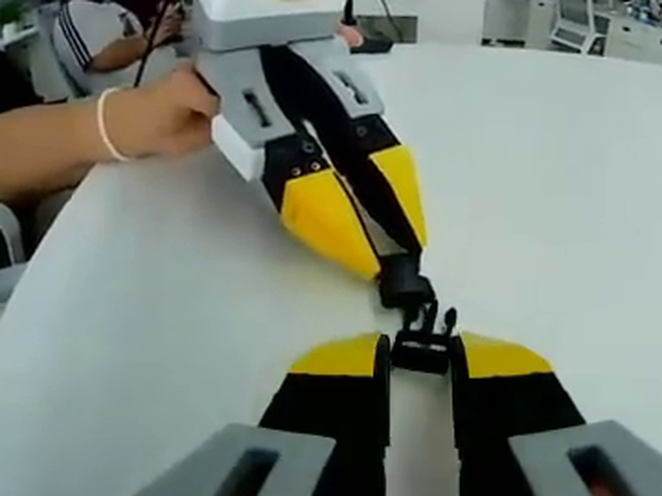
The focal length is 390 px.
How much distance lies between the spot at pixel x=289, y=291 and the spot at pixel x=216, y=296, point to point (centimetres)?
about 3.4 centimetres
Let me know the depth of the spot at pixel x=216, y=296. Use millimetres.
about 169 millimetres
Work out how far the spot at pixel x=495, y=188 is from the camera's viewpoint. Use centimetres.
about 22.6 centimetres
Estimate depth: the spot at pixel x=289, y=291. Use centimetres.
about 17.1 centimetres
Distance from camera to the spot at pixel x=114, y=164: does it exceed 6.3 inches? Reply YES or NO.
YES
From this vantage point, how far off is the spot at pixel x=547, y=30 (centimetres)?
about 268.8 centimetres
